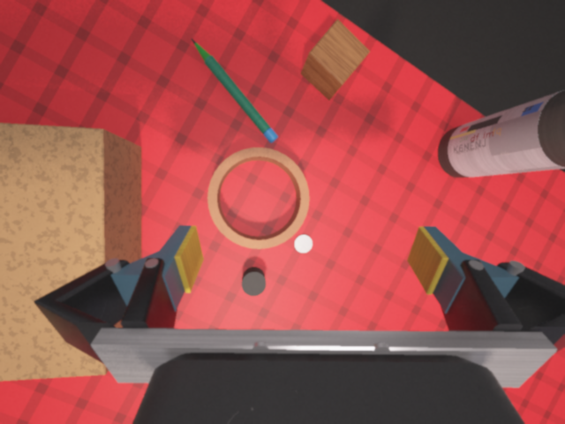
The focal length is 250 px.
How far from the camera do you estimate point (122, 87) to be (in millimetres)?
231

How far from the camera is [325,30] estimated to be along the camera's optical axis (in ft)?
0.829

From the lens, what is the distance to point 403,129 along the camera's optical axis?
269mm

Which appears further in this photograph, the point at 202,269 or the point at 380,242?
the point at 380,242

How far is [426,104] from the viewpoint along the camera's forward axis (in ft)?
0.890

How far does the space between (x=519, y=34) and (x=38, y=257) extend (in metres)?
1.492

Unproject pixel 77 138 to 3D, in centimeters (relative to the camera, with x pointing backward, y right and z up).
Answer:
(-17.1, -13.9, 5.0)

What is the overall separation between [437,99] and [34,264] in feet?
1.261

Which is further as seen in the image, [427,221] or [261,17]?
[427,221]

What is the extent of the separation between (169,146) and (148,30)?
0.105 meters

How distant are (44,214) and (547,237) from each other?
19.51 inches

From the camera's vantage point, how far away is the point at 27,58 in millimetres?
220

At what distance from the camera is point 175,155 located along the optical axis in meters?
0.240

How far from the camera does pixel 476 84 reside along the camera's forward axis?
0.941 m

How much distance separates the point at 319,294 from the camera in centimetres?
26.7

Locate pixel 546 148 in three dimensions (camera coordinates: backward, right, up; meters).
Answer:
(-0.178, 0.187, 0.045)
